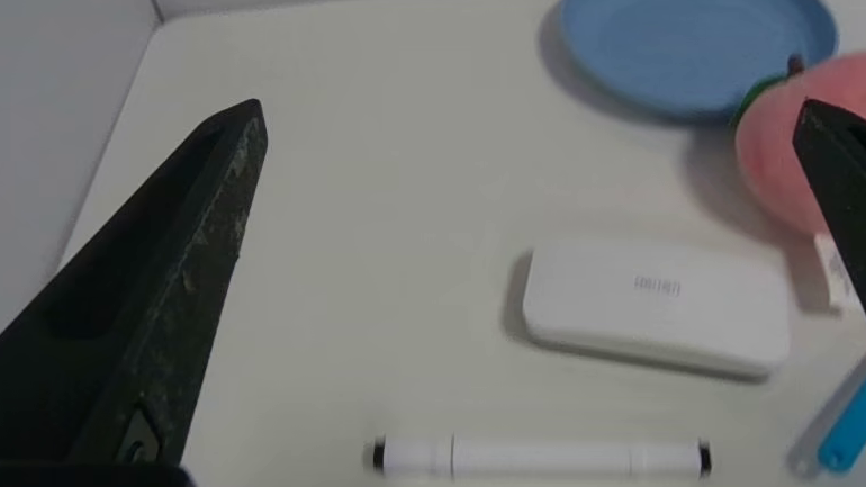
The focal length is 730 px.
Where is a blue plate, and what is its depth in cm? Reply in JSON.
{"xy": [688, 23], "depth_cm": 55.8}
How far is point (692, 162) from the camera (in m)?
0.45
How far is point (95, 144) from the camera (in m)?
0.49
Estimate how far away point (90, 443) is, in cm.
6.4
